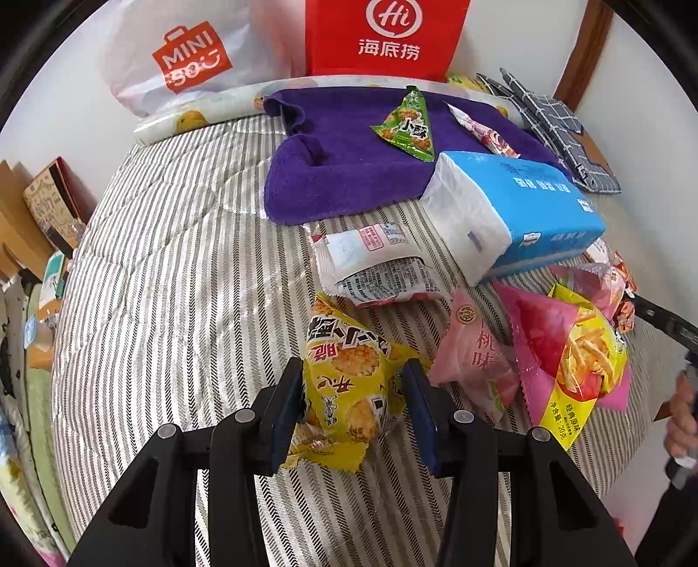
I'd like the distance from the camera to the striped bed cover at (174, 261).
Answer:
16.5 cm
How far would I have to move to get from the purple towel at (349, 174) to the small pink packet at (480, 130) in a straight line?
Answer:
23.5 cm
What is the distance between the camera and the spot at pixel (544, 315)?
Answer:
11.6 cm
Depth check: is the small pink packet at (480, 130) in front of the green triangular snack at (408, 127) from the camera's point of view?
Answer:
no
